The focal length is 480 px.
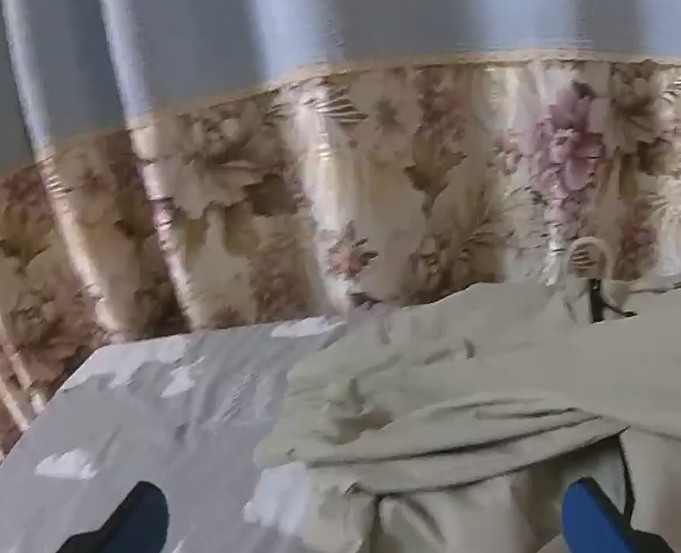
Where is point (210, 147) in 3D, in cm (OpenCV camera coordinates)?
(-14.5, -14.7, 51.5)

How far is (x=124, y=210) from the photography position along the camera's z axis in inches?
21.91

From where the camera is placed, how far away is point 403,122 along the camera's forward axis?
473 millimetres

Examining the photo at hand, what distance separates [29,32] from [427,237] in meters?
0.521

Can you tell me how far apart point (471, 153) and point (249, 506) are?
447 millimetres

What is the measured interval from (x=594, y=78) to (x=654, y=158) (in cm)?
16.8

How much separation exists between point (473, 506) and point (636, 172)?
0.514 meters

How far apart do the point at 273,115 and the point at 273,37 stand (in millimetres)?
107

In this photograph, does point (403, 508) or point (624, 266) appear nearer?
point (403, 508)

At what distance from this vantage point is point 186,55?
1.488 ft

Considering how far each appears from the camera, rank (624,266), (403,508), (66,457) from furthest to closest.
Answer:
(624,266), (66,457), (403,508)

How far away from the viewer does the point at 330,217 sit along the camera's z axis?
1.556 ft

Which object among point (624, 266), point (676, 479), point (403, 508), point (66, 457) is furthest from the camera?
point (624, 266)

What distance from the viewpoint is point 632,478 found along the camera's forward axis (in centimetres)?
17.2

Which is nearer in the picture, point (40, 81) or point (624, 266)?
point (40, 81)

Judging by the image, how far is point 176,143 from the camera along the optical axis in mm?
476

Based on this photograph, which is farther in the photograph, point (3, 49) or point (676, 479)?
point (3, 49)

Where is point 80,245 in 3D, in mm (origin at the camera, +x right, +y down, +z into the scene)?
(-305, -45, 510)

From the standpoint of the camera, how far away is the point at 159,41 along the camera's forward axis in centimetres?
43.4

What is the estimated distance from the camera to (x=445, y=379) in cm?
32.2

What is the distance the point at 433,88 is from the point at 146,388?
432 millimetres

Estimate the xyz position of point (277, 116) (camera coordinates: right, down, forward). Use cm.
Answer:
(-7.2, -18.5, 53.2)

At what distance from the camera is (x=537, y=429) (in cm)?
22.7
